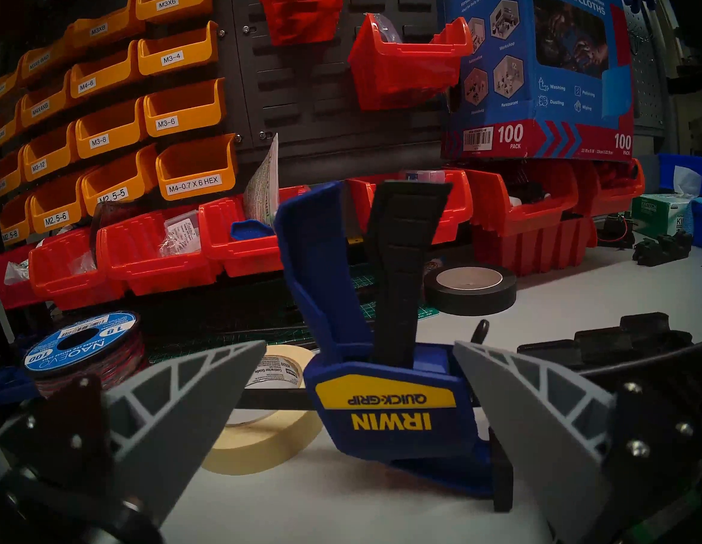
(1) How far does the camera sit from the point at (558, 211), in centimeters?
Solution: In camera coordinates, the point at (558, 211) has a depth of 29.9 cm.
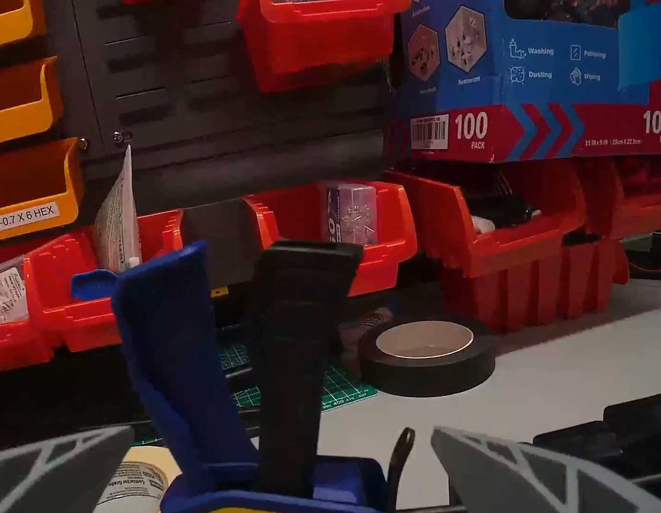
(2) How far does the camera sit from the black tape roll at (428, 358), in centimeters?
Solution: In camera coordinates, the black tape roll at (428, 358) has a depth of 34.6 cm.
